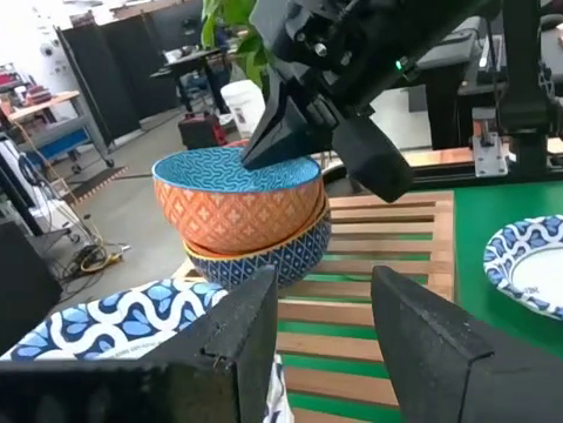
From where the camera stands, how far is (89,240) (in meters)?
3.044

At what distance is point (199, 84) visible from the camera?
4.665 meters

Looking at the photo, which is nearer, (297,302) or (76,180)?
(297,302)

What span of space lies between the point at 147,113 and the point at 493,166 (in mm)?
5132

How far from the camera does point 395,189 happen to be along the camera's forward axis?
23.9cm

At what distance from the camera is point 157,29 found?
14.778 feet

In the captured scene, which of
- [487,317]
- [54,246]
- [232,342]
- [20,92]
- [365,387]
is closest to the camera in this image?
[232,342]

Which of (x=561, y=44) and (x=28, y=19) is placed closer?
(x=561, y=44)

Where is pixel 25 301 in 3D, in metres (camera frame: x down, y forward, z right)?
(0.505, 2.147, -1.440)

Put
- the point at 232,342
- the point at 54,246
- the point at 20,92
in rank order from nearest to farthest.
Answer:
the point at 232,342 < the point at 54,246 < the point at 20,92

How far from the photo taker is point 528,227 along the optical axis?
1.569 ft

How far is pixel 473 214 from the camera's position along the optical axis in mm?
606

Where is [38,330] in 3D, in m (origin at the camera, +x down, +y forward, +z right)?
(0.074, 0.237, -0.151)

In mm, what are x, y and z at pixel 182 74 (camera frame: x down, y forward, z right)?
(-1625, 4557, -1177)

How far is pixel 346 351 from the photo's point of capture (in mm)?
233

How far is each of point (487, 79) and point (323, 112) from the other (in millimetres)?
911

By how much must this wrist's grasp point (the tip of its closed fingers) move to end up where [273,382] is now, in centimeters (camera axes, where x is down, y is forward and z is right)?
(5.8, 6.5, -1.6)

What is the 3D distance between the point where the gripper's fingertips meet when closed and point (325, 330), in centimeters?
18.2

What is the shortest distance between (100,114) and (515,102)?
505.9 centimetres

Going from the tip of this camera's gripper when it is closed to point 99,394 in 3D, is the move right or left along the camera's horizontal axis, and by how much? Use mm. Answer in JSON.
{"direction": "left", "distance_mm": 30}

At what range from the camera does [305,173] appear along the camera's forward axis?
293 mm

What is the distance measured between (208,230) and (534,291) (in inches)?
15.89

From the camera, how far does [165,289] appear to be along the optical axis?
0.239 m

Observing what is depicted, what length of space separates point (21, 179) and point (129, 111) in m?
2.225

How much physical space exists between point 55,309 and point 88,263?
44.9cm

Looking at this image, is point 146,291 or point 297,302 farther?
point 297,302

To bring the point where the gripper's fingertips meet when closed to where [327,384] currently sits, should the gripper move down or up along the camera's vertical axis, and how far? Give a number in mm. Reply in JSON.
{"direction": "down", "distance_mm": 80}
